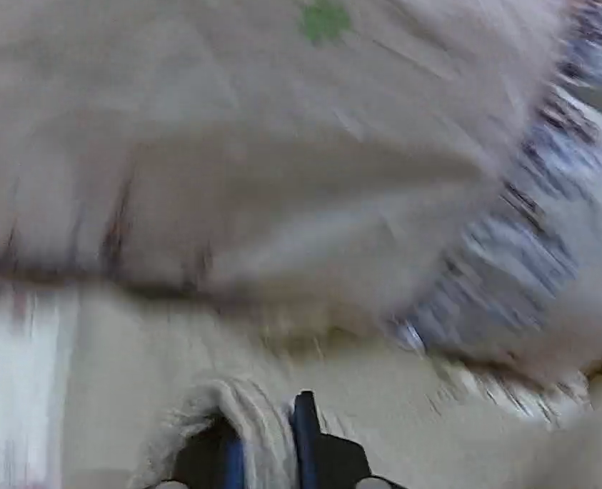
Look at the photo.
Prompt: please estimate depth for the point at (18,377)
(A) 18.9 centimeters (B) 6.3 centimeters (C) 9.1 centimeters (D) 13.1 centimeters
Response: (A)

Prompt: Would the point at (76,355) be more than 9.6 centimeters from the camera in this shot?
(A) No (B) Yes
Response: (B)

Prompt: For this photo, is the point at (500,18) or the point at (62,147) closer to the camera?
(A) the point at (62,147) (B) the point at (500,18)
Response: (A)

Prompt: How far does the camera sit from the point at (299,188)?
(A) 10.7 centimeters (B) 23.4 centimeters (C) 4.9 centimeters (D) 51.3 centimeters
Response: (B)

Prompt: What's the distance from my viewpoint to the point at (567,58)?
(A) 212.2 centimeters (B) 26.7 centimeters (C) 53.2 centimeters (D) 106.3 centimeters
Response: (B)

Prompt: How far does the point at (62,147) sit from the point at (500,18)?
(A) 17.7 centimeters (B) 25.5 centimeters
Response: (B)

